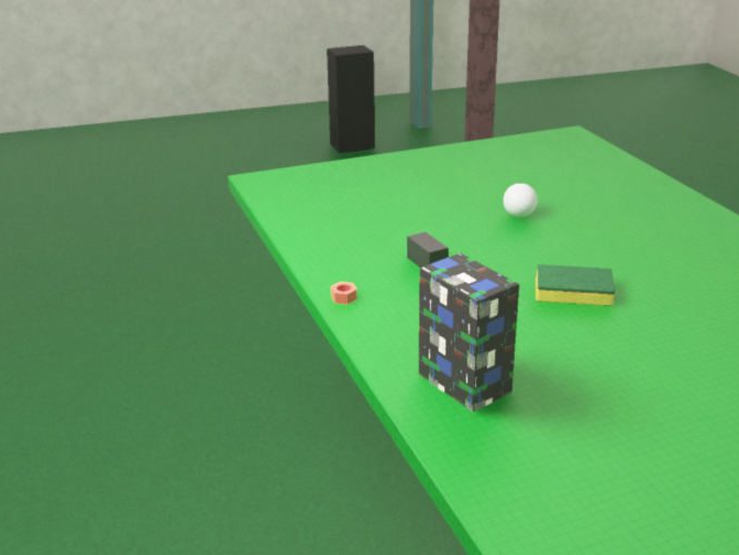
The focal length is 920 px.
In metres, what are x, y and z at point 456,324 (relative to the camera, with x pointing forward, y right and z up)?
(1.043, 0.100, -0.053)

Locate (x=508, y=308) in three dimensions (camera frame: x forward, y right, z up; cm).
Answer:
(103.7, 15.8, -3.6)

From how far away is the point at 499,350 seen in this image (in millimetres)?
1056

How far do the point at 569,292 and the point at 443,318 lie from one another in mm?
296

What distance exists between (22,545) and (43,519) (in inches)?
3.21

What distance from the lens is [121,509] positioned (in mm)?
2091

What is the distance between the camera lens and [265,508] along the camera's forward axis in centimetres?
208.2

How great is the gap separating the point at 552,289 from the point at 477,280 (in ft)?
0.909

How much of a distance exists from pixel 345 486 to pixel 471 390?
3.776 ft

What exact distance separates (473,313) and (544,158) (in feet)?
2.831

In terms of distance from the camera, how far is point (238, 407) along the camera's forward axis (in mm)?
2418

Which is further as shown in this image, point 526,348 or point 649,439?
point 526,348

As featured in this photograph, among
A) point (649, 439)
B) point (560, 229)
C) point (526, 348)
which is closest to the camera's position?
point (649, 439)

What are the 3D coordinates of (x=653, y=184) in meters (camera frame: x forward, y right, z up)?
(1.672, 0.524, 0.171)

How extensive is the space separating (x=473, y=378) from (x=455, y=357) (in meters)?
0.033

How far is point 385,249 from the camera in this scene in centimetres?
145.0

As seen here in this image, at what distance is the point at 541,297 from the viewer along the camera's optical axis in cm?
129.2

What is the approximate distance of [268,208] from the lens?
159.5cm

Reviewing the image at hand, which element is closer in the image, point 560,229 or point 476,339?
point 476,339

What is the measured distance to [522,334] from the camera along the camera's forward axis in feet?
4.004

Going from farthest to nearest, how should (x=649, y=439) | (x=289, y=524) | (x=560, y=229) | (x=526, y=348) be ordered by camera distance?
(x=289, y=524) → (x=560, y=229) → (x=526, y=348) → (x=649, y=439)

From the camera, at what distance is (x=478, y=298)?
1.003 metres
